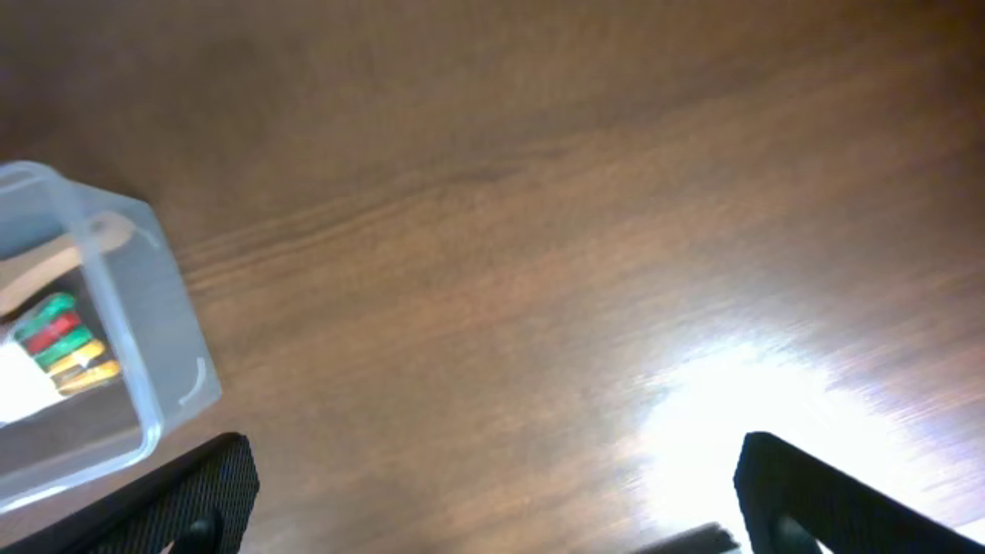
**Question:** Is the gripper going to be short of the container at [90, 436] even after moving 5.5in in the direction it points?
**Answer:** Yes.

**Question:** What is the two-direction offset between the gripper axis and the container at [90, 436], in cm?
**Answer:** Left by 31.3cm / down by 20.4cm.

